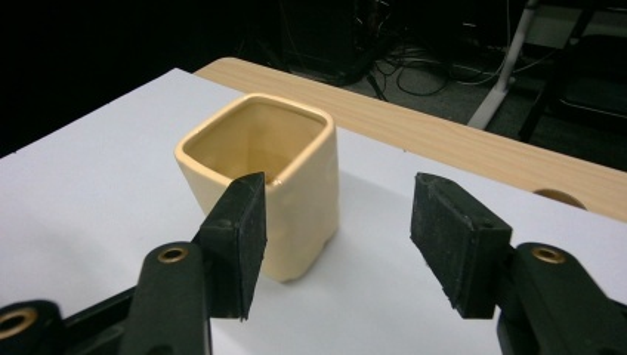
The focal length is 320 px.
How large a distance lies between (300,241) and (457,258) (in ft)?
0.485

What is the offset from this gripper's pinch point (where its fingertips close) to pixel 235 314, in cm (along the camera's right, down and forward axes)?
(-2.7, 2.6, -3.7)

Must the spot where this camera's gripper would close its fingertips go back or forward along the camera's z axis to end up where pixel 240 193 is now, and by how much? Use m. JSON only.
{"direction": "back", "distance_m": 0.024}

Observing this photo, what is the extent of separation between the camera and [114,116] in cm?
43.9

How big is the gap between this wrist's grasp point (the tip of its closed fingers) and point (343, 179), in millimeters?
209

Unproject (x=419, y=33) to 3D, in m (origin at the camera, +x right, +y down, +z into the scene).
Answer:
(0.586, -0.792, 1.764)

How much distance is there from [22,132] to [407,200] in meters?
0.995

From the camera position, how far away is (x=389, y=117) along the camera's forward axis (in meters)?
0.424

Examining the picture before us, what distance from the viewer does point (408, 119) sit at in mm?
418

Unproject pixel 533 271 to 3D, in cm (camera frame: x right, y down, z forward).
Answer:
(4.3, 1.8, 6.2)

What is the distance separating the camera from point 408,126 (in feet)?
1.334

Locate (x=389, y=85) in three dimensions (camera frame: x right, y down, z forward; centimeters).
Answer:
(39.2, -46.9, 164.0)

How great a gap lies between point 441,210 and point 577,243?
243 mm

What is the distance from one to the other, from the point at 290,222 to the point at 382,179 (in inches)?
5.85

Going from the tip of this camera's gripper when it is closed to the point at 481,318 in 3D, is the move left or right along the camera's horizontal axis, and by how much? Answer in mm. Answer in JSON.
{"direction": "right", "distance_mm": 31}

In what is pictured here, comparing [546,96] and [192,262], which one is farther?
[546,96]

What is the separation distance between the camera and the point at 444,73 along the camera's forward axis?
1.674 metres

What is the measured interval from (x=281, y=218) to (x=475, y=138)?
11.64 inches

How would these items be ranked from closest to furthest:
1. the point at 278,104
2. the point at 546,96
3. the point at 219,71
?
the point at 278,104
the point at 219,71
the point at 546,96

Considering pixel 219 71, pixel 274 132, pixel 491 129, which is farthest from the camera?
pixel 491 129

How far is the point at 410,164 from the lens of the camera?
1.071 feet

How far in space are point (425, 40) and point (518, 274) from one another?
194.4 cm

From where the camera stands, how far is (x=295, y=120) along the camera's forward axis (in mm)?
232

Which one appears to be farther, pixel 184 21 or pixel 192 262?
pixel 184 21

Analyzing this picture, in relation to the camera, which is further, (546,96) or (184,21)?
(184,21)

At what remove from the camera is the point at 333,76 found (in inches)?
66.49

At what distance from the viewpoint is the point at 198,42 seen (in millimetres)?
1251
